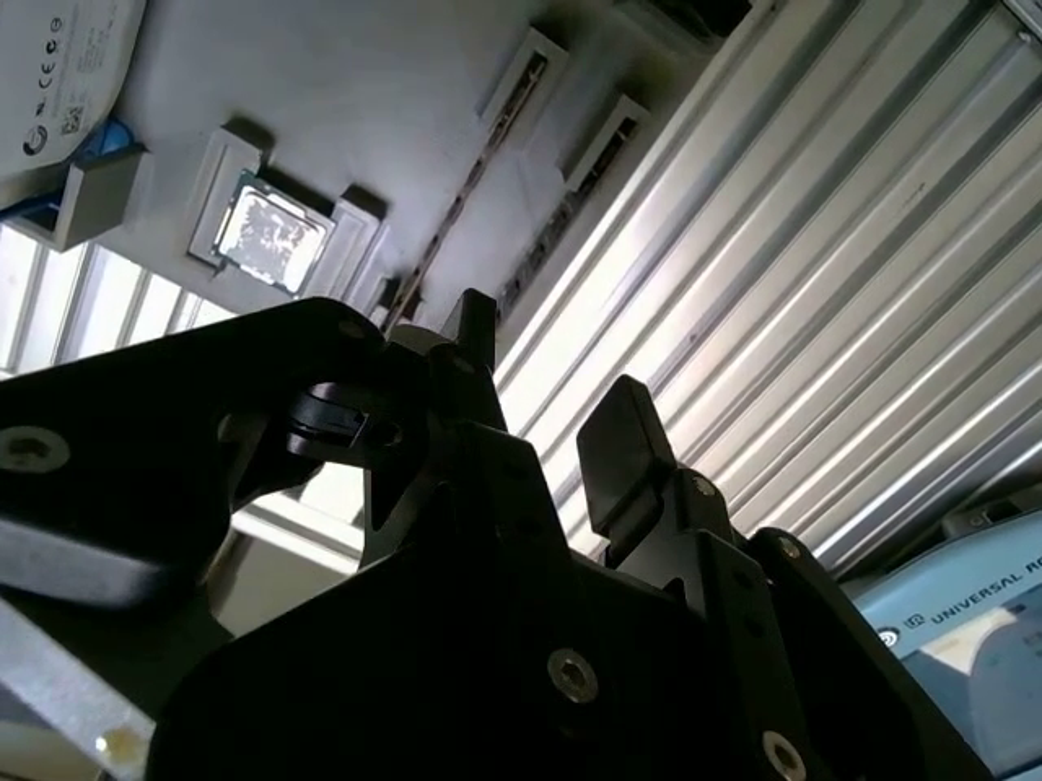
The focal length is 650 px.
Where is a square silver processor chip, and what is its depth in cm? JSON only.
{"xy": [272, 236], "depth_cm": 24.4}
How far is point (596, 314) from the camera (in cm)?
27.9
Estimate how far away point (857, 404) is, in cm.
30.1
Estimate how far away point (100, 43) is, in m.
0.200
